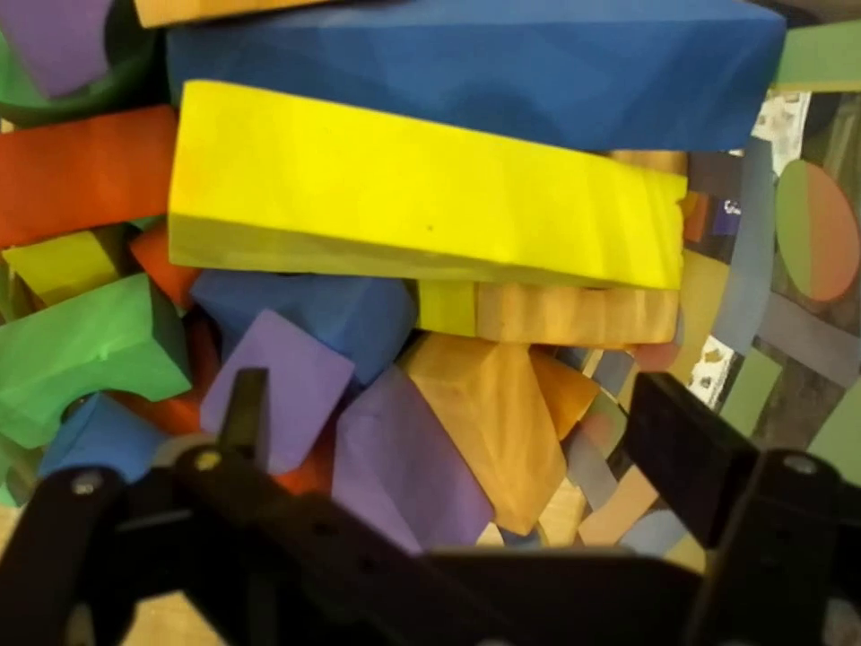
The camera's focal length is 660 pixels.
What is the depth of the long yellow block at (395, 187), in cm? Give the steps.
Physical size ≈ 15.0 cm
Opposite edges: (172, 172), (680, 208)
Apparent size = √((680 - 172)² + (208 - 172)²) = 509 px
Depth = focal length · physical size / apparent size = 660 · 15.0 / 509 = 19.4 cm
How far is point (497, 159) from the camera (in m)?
0.188
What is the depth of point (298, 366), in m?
0.217
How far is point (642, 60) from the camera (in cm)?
17.6
